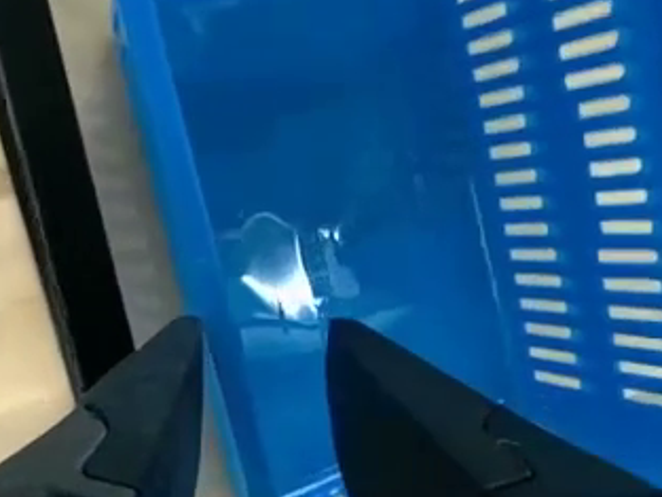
Query: depth check: the point at x=307, y=252 beyond the point at x=221, y=358? Return a boolean.
Result: true
Query: depth check: the point at x=491, y=49 beyond the point at x=51, y=455? Return a boolean.
Result: true
Query: depth check: the point at x=81, y=464 beyond the point at x=565, y=246? Return a boolean.
Result: false
Query: How far from the point at x=221, y=358 is the point at x=51, y=455? No need to be exact. Reply in plain English.
Result: Somewhere around 0.05 m.
Query: How far off is the point at x=282, y=417 from whoever took this picture? No need to be exact. Reply in plain English.
Result: About 0.18 m from the camera.
Query: What's the straight distance from the point at x=565, y=246 over to the point at x=307, y=252? No need to be exact. Reply in plain English.
Result: Approximately 0.07 m.
Query: Estimate, in the real 3D scene, the distance from the point at x=282, y=417 to the point at x=81, y=464. No need to be exact. Reply in plain English.
Result: Roughly 0.12 m in a straight line.
